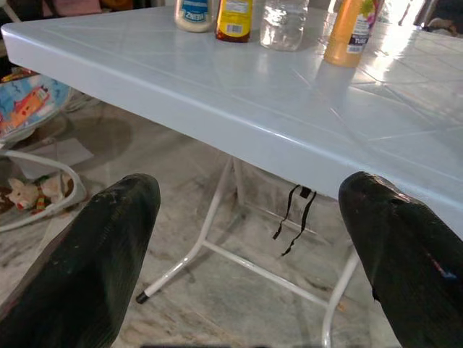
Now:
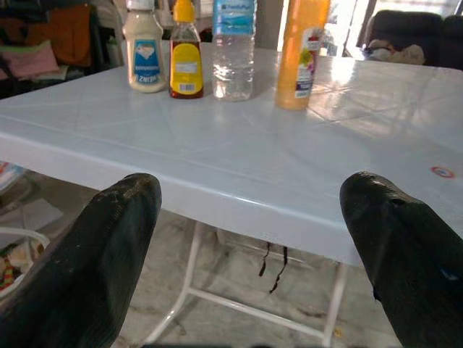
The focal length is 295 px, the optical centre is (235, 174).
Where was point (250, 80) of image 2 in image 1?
[301, 29]
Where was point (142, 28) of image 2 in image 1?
out of view
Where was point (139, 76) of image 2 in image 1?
[187, 12]
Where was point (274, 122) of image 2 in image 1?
[321, 75]
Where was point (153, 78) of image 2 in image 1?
[200, 16]
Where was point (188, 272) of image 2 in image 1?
[205, 226]
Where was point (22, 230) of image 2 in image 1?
[56, 163]
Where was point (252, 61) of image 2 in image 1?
[306, 8]
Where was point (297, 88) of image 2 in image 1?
[351, 41]
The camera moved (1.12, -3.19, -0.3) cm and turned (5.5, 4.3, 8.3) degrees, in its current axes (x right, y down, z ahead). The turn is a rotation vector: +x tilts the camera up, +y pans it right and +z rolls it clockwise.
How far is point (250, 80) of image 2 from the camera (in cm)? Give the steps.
Match in image 1: (301, 29)
Lens distortion: small
Without the rotation = (301, 29) rotated by (-5.5, -4.3, -8.3) degrees = (258, 58)
Disparity in y = 58 − 80 = -22 px
Pixels from centre = 58 − 174 = -116 px
Depth = (focal length × move down − pixels from centre × move ahead) / disparity = (295 × (-3.19) − (-116) × (-0.3)) / (-22) = (-941.05 − 34.8) / (-22) = -975.85 / (-22) = 44.4 cm
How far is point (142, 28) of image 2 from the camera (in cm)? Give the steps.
Match in image 1: out of view, so can't triangulate
Estimated depth ≈ 42.5 cm
